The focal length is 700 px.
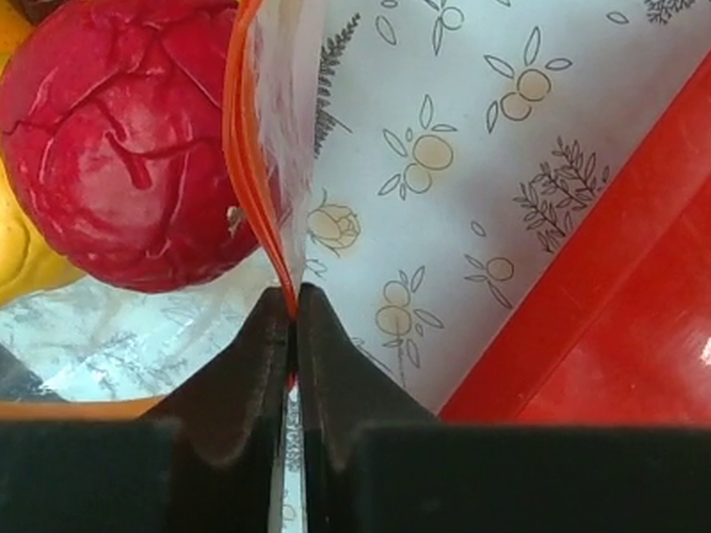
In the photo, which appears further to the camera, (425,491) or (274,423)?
(274,423)

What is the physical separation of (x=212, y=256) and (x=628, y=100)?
0.131 meters

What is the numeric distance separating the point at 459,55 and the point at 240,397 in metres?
0.154

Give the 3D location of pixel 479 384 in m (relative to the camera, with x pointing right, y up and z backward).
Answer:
(0.027, -0.026, -0.157)

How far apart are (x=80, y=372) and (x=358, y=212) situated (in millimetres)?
158

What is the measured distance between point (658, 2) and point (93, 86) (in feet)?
0.496

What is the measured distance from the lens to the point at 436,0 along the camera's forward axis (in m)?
0.207

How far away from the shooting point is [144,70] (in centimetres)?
11.9

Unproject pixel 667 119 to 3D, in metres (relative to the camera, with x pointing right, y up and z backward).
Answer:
(0.056, 0.027, -0.128)

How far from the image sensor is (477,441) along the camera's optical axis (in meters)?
0.035

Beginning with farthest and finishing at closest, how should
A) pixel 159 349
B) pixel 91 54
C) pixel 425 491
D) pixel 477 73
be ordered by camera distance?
pixel 159 349, pixel 477 73, pixel 91 54, pixel 425 491

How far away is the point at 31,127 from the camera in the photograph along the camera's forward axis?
12.1cm

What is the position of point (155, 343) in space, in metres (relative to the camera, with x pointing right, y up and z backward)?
(-0.083, -0.032, -0.288)

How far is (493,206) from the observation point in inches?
8.74

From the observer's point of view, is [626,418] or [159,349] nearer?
[626,418]

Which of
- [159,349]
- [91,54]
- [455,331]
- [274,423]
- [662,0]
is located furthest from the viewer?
[159,349]

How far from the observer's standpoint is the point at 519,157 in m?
0.214

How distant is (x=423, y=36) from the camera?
0.212m

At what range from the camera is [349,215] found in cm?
24.0

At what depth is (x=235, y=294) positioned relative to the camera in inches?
10.48

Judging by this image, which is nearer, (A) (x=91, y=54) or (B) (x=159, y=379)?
(A) (x=91, y=54)

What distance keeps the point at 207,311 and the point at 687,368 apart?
0.167 metres

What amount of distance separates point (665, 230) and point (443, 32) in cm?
10.3
